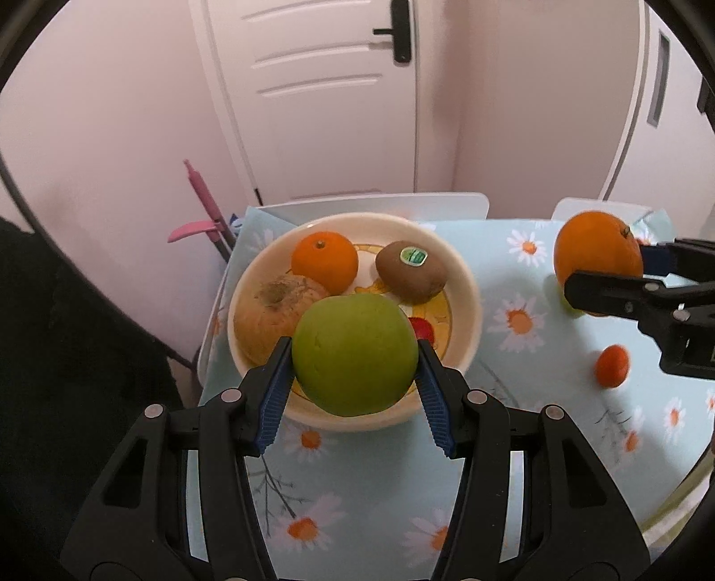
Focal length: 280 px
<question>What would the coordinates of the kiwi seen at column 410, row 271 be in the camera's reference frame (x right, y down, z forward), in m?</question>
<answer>0.042, -0.002, 0.211</answer>
